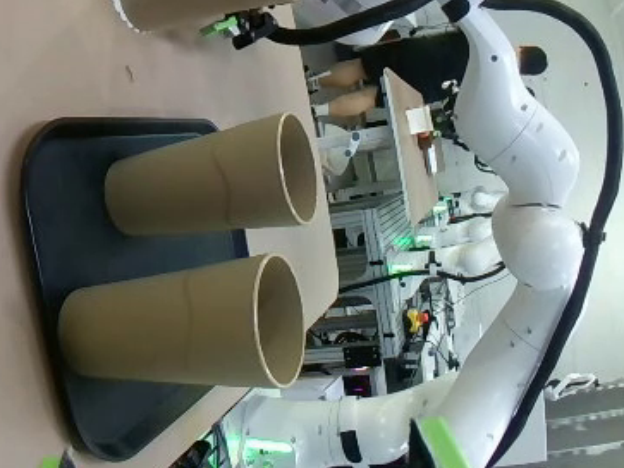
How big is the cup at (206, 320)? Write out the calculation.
Real span ≈ 16.9 cm
Opposite edges: (59, 320), (301, 320)
Span in pixels = 301 - 59 = 242 px
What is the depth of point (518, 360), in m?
0.736
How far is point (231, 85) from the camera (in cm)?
79.2
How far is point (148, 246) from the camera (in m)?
0.556
